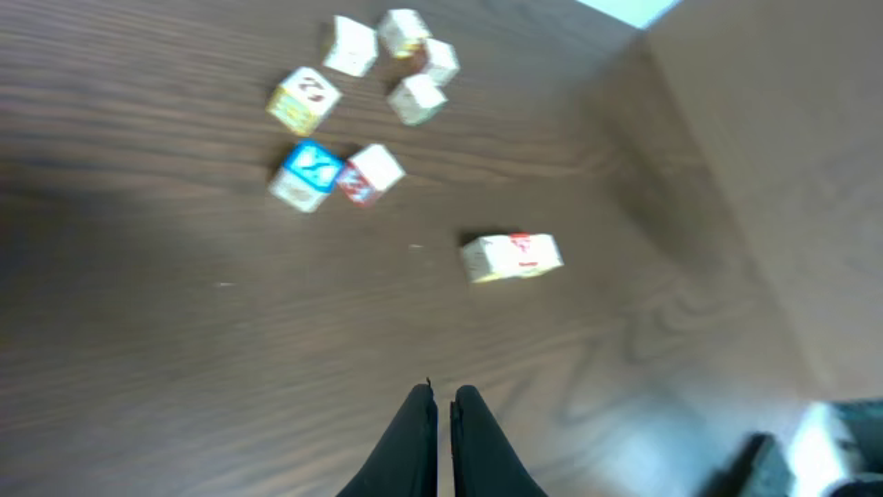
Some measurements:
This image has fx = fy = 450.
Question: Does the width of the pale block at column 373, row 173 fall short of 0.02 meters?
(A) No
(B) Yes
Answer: (A)

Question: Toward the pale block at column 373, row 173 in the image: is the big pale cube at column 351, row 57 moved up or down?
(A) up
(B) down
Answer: (B)

